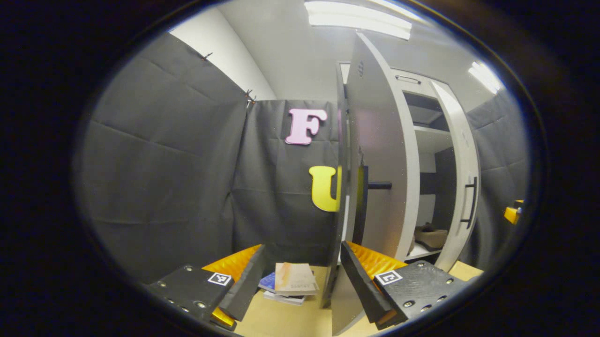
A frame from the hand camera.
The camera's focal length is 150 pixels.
Assess if the grey shoe cabinet at (424, 135) is at a larger distance from the camera than the point at (202, 77).
Answer: No.
From this vantage point, how far off is the point at (345, 247)?
Answer: Roughly 127 millimeters.
Who is nearer to the camera, the point at (259, 130) or the point at (327, 216)?
Answer: The point at (327, 216) is the nearer one.
How far does the camera sit from the point at (234, 158)?
Answer: I'd estimate 1020 millimeters.
